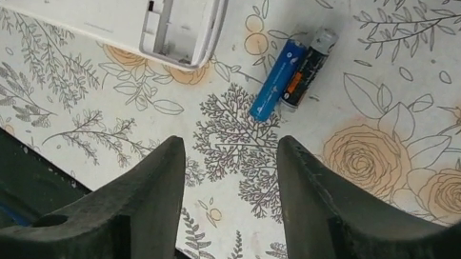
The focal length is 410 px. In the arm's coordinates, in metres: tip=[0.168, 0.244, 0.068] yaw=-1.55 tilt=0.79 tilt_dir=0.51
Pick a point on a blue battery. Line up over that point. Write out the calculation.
Blue battery: at (291, 54)
Spot straight below the gripper: (288, 108)
Error right in the picture ≈ 0.005 m
Error up in the picture ≈ 0.028 m
Picture right, in the arm's axes = (cos(yaw), sin(yaw)) = (cos(-1.55), sin(-1.55)) = (0.021, -1.000)
Picture up, in the arm's axes = (-sin(yaw), cos(yaw)) = (1.000, 0.021)
Move = error right × picture right + error up × picture up = 0.005 × (0.021, -1.000) + 0.028 × (1.000, 0.021) = (0.028, -0.004) m
New position = tip + move = (0.168, 0.244) + (0.028, -0.004) = (0.196, 0.240) m
Length of the move = √(0.028² + (-0.004)²) = 0.028 m
Already lined up (within 0.02 m)? 0.028 ≥ 0.02, so no
